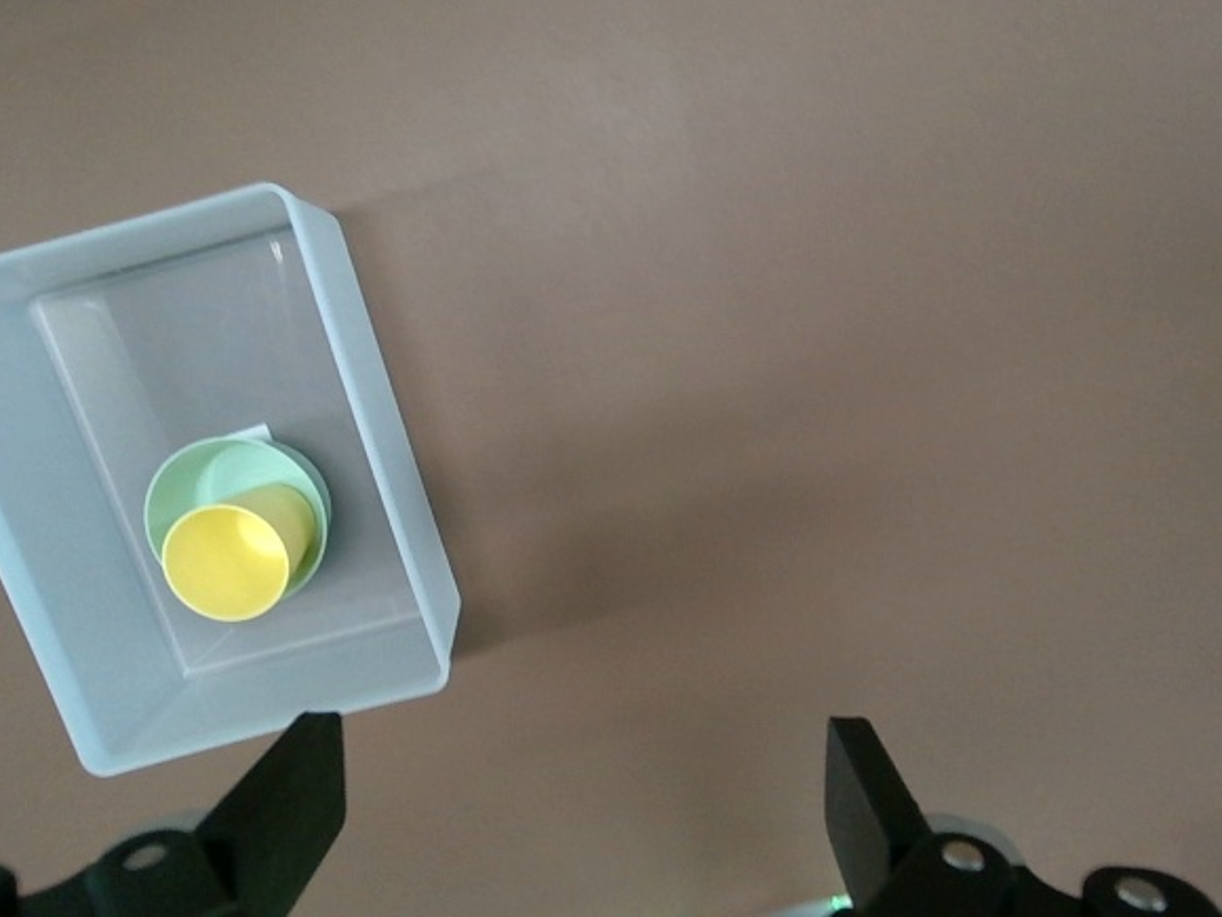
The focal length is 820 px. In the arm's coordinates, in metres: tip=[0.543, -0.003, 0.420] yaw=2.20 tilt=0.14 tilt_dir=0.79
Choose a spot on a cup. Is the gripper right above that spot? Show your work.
Cup: pixel (226, 559)
Going straight down, the gripper lands at: (611, 370)
Error right in the picture ~ -0.238 m
Error up in the picture ~ -0.093 m
Picture right, in the arm's axes = (cos(yaw), sin(yaw)) = (cos(2.20), sin(2.20)) = (-0.589, 0.808)
Picture up, in the arm's axes = (-sin(yaw), cos(yaw)) = (-0.808, -0.589)
Move = error right * picture right + error up * picture up = -0.238 * (-0.589, 0.808) + (-0.093) * (-0.808, -0.589) = (0.215, -0.138) m
Target = tip + move = (0.543, -0.003) + (0.215, -0.138) = (0.758, -0.141) m
Length of the move = sqrt(0.215**2 + (-0.138)**2) = 0.255 m
Lined up (within 0.02 m)? 0.255 >= 0.02, so no
